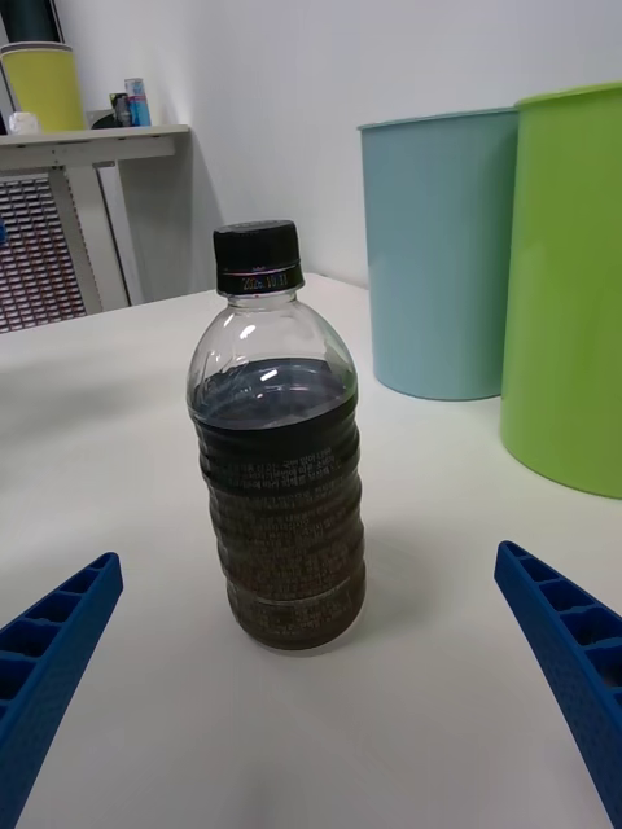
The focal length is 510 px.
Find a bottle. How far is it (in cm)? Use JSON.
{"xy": [277, 447], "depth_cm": 18.2}
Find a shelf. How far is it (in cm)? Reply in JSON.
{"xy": [91, 143], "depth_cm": 130.5}
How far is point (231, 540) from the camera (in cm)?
21.1
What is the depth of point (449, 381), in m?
0.435
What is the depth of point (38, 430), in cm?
46.4
